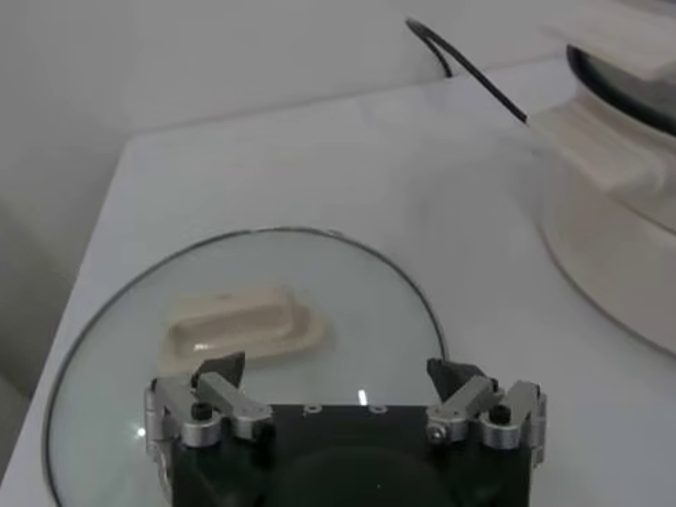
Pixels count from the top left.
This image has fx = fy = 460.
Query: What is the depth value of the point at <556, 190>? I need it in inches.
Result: It's 13.9 in away.
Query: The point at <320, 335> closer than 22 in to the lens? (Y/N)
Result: Y.
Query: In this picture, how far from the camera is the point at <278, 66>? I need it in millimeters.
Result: About 566 mm.
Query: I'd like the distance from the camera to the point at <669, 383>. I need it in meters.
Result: Roughly 0.278 m from the viewpoint.
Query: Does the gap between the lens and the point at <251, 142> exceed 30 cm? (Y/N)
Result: Y.
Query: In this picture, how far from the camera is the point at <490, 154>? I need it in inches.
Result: It's about 19.0 in away.
